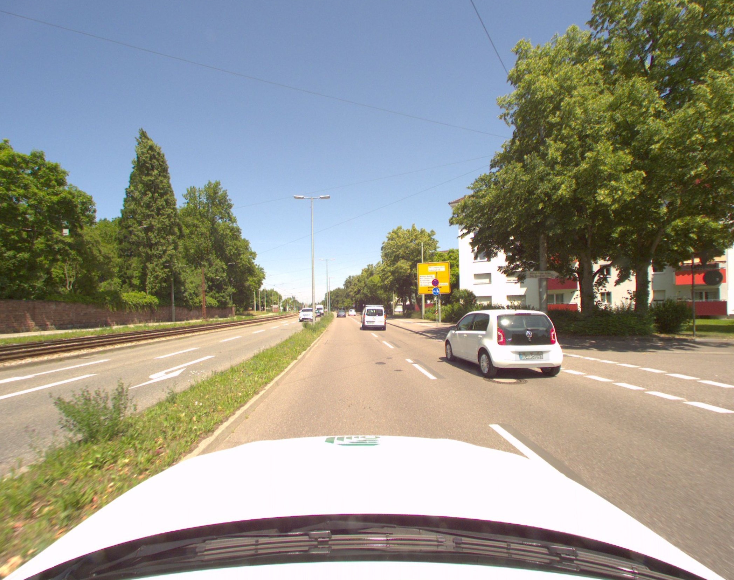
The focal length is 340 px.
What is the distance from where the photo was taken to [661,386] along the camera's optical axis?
21.6 ft

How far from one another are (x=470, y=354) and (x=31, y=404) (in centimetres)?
867

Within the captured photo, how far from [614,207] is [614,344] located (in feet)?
17.8

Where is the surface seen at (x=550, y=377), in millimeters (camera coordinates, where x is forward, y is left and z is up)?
(7300, -3816, -1821)

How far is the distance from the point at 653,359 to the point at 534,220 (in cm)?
616

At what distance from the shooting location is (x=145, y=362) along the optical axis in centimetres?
984

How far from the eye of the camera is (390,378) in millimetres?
7095

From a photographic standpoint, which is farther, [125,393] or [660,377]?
[660,377]

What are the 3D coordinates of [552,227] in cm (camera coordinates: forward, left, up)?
(1355, -702, 232)

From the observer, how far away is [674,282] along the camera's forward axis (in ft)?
106

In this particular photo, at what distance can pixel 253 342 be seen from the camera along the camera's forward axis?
1516 cm

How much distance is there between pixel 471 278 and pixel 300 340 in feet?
105

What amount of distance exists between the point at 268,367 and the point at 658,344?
14.4 metres

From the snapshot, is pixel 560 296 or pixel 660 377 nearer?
pixel 660 377

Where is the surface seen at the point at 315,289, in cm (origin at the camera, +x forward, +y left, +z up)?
(2172, 343, 0)

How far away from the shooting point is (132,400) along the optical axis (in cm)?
338

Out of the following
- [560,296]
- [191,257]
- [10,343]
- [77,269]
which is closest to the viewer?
[10,343]

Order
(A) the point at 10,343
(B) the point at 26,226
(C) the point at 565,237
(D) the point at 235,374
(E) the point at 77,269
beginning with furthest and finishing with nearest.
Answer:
(E) the point at 77,269, (B) the point at 26,226, (A) the point at 10,343, (C) the point at 565,237, (D) the point at 235,374

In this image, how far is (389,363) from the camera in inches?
365

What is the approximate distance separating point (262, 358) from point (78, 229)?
91.2 ft

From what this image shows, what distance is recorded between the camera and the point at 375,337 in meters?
18.4

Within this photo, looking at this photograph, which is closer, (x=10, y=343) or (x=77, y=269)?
(x=10, y=343)

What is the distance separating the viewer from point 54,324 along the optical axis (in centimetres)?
2550
